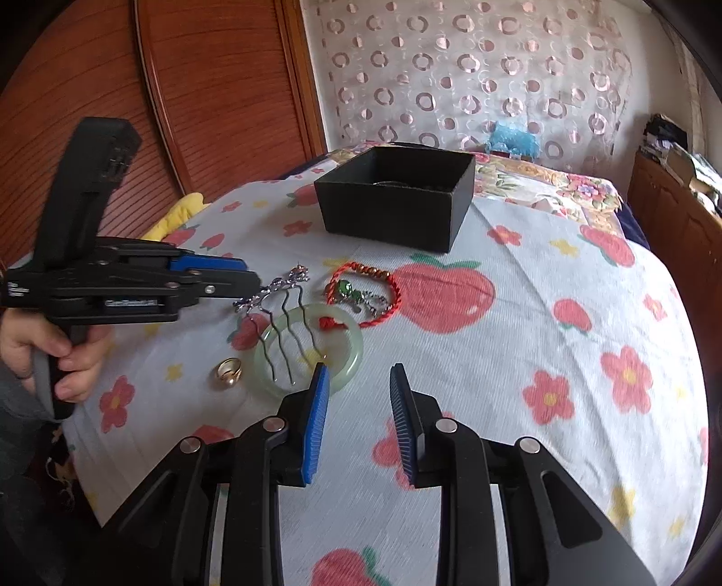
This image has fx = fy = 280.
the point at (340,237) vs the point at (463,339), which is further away the point at (340,237)
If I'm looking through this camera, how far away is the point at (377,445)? 5.0 inches
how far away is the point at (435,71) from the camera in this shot 53.3 inches
